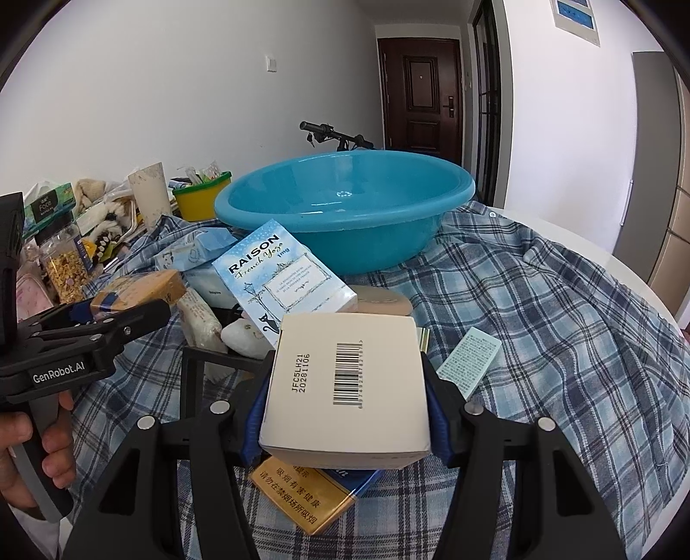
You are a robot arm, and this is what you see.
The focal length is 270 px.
- Quick one: depth of pixel x=490, y=166?
a: 207.8 cm
b: 416.8 cm
- a
- I'd like the distance from the camera to pixel x=219, y=327.
a: 27.1 cm
b: 7.9 cm
c: 11.9 cm
d: 17.9 cm
- d
- Is pixel x=486, y=126 more in the foreground than pixel x=569, y=297?
a: Yes
b: No
- b
- What's the camera depth reading for pixel x=539, y=313?
a: 21.7 cm
b: 5.8 cm
c: 11.2 cm
- a
- How far does the camera sit from pixel x=423, y=468?
a: 54.3 cm
b: 26.9 cm
c: 13.3 cm
- c
- the camera and pixel x=359, y=75 more than 500 cm apart?
a: Yes
b: No
- b
